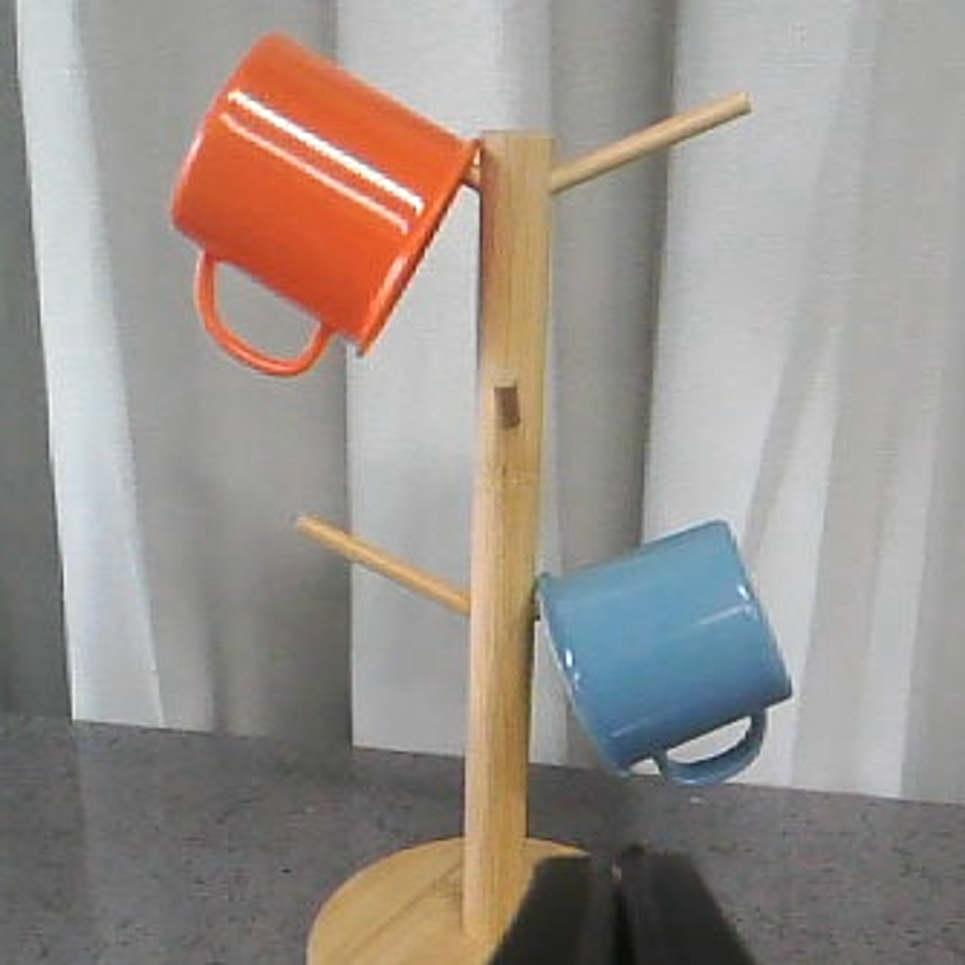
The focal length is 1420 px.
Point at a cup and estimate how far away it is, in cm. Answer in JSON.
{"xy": [316, 186], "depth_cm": 41.2}
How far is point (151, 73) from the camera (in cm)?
57.8
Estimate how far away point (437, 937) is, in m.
0.518
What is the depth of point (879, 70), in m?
0.537
